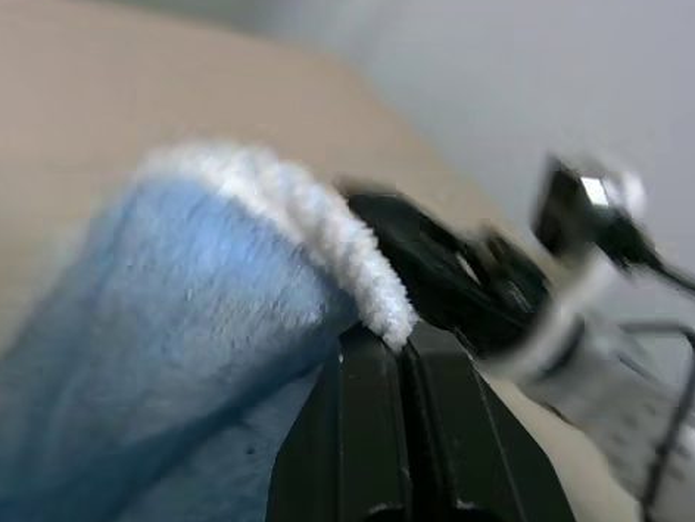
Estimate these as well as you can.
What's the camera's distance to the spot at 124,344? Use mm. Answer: 104 mm
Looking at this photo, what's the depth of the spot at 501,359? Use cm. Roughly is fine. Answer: 27 cm
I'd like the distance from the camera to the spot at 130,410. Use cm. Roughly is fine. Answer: 11 cm
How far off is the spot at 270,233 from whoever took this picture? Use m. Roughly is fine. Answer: 0.10 m
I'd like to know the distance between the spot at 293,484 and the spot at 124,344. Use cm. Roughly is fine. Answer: 6 cm
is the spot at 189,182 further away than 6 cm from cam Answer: yep
